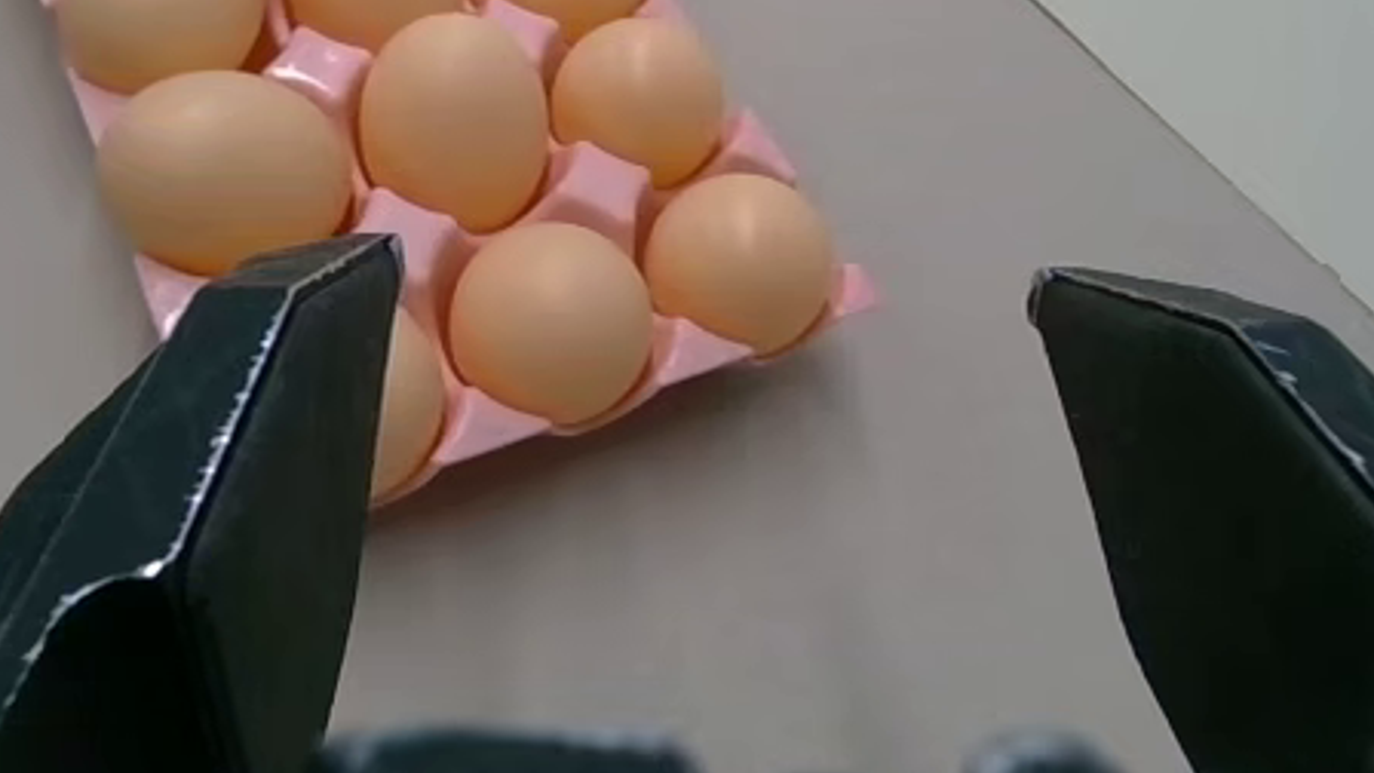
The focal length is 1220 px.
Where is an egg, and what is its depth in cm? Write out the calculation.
Location: (547, 308)
Edge pixels: (457, 284), (647, 353)
Size in the image = √((647 − 457)² + (353 − 284)²) = 202 px
Actual size ≈ 3.9 cm
Depth = focal length × actual size / size in the image = 1220 × 3.9 / 202 = 23.6 cm
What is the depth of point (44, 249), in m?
0.259
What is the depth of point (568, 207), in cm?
25.8
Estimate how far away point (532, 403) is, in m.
0.225
